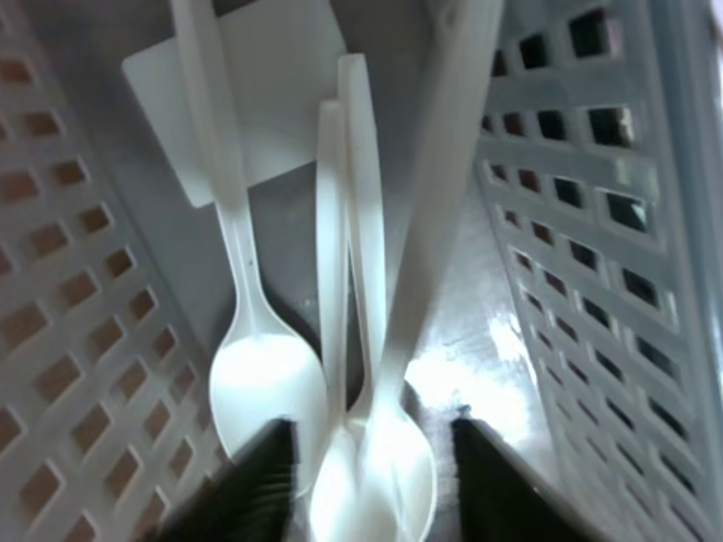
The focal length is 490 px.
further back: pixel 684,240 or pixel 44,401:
Pixel 44,401
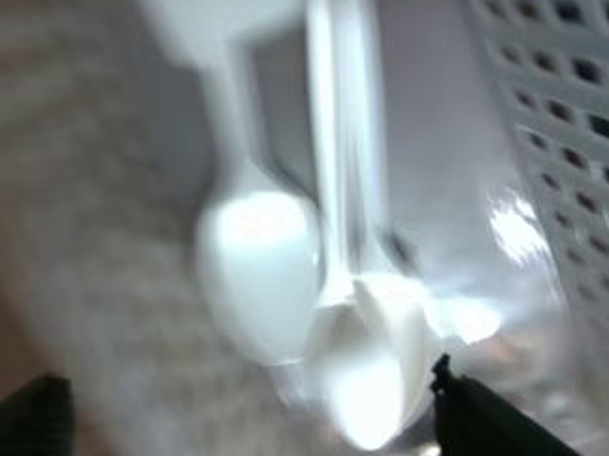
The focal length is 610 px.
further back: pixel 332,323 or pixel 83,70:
Pixel 332,323
